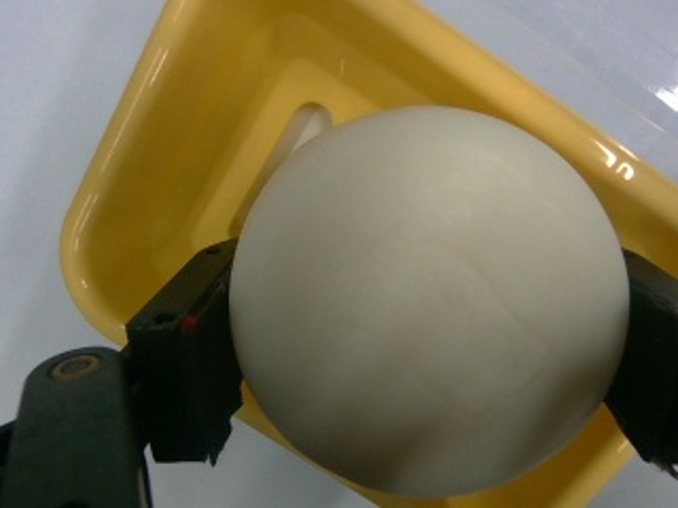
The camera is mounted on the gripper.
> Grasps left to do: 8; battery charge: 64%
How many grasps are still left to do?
There are 8 grasps left to do.
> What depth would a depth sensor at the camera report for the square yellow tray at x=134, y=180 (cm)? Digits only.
10.6
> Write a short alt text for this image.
A pale round object between black gripper jaws above a yellow tray.
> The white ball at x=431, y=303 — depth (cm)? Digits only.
6.7
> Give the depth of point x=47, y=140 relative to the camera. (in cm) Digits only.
14.0
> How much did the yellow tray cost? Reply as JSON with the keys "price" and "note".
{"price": null, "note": "The photo can't show what the tray cost."}
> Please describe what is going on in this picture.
A round, off-white object sits between the black jaws of a gripper. Beneath it is a shiny yellow tray with rounded corners, resting on a pale surface.
